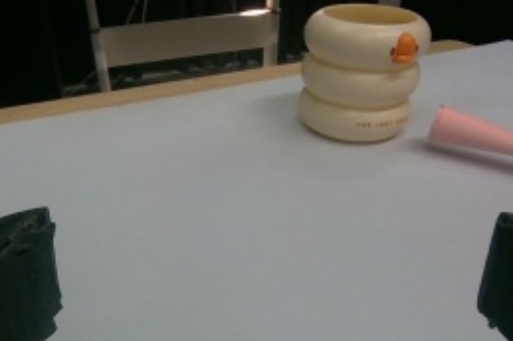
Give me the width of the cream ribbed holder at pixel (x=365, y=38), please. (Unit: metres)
0.097 m
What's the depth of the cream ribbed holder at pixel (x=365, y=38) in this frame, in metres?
0.329 m
